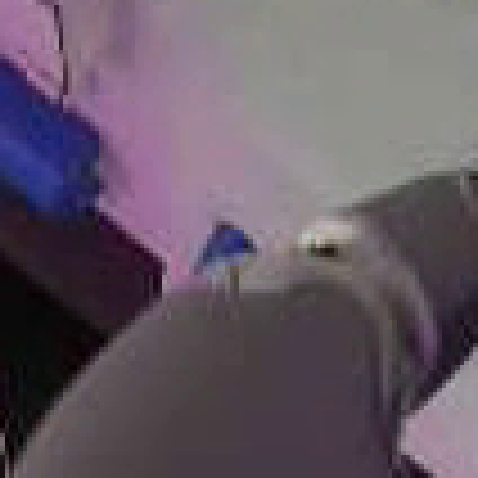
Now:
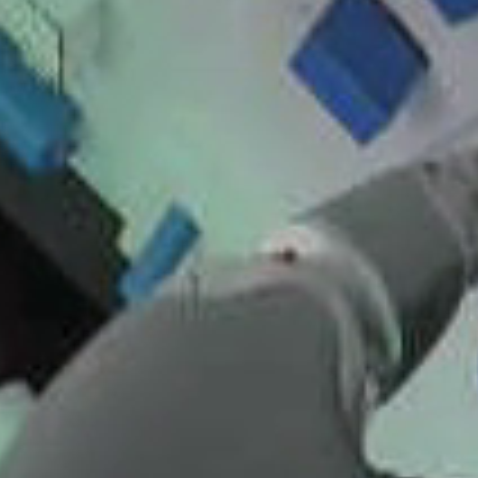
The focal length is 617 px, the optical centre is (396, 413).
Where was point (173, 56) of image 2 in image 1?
[204, 15]
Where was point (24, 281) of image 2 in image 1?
[75, 360]
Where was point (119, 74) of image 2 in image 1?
[142, 71]
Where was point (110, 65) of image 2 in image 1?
[130, 61]
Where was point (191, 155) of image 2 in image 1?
[238, 156]
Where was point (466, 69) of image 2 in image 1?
out of view
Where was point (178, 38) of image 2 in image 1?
out of view
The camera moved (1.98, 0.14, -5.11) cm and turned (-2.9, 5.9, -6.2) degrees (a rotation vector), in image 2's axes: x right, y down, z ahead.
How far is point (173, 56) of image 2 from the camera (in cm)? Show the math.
Match in image 1: (204, 15)
Lens distortion: too large to triangulate
Estimated depth: about 17.5 cm
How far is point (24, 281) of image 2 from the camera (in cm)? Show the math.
Match in image 1: (75, 360)
Lens distortion: too large to triangulate
Estimated depth: about 83.9 cm
